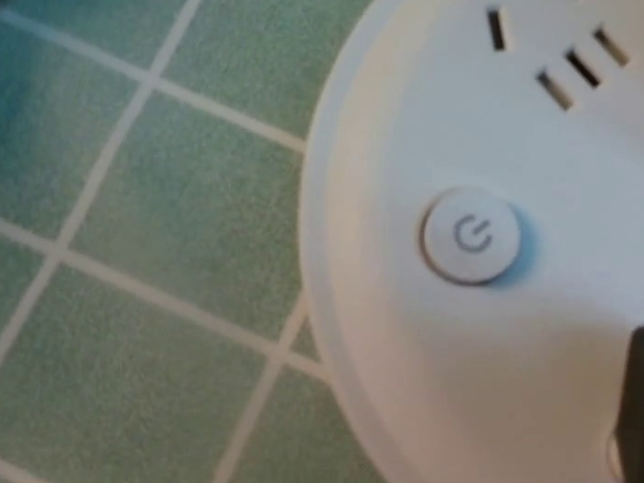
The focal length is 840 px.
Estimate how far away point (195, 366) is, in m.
0.155
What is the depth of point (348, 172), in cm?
13.5
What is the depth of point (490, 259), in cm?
12.9
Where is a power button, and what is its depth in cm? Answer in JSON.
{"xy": [472, 223], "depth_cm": 12.9}
